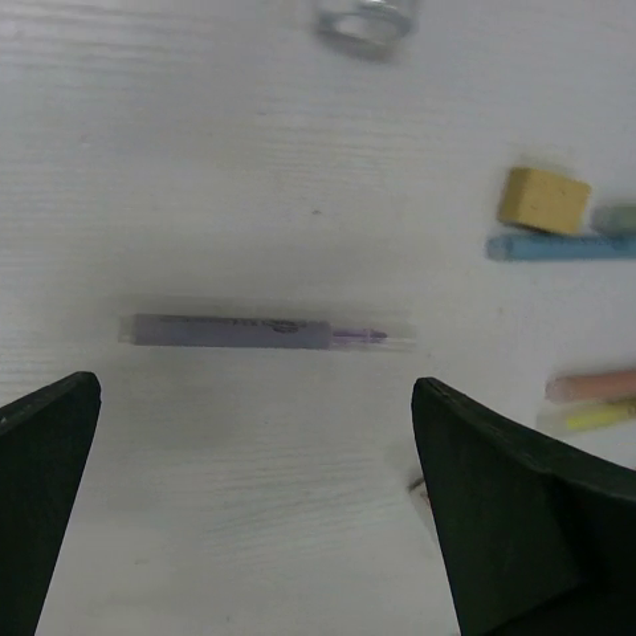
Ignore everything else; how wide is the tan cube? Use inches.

0.9 inches

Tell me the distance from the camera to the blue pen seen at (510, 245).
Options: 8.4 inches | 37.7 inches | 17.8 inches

8.4 inches

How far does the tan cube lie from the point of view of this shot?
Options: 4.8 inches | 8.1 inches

8.1 inches

